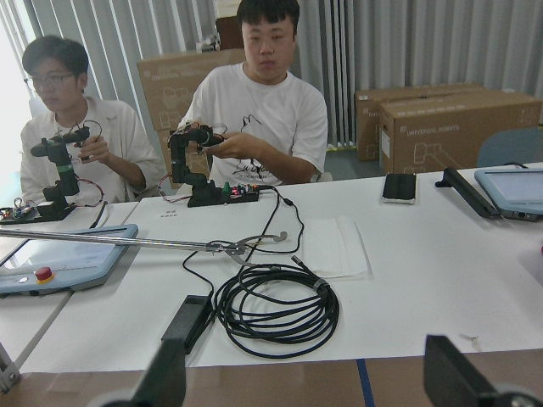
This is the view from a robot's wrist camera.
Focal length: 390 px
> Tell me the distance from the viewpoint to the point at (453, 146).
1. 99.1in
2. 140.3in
1. 99.1in
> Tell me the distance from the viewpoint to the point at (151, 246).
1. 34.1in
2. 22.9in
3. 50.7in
1. 34.1in
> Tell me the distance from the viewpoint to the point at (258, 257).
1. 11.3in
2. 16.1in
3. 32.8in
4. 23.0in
3. 32.8in
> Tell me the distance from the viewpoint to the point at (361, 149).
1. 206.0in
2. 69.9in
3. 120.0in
3. 120.0in
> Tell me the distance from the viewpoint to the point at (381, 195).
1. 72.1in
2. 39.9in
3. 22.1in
2. 39.9in
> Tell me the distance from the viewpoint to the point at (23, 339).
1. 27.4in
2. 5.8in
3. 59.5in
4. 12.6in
1. 27.4in
